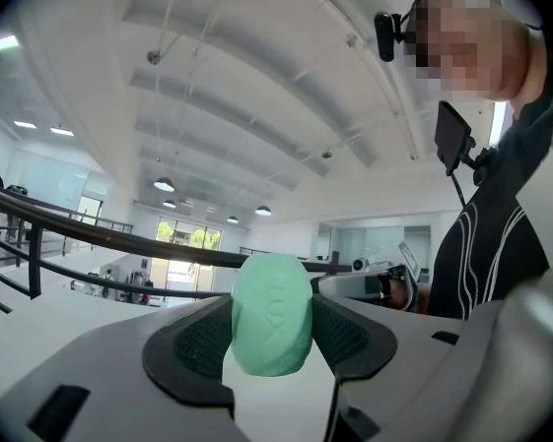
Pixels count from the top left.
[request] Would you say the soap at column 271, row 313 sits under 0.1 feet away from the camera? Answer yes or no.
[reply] no
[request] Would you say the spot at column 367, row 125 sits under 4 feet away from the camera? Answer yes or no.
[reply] no
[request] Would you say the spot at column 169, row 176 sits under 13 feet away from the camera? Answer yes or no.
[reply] no
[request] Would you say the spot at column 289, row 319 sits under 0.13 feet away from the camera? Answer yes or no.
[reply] no
